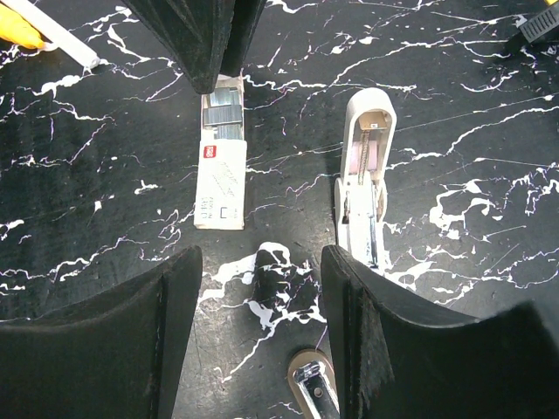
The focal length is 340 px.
the surface at (435, 238) depth value: 8.5 in
the surface at (374, 158) distance to camera: 7.3 in
camera depth of the surface at (82, 57): 9.6 in
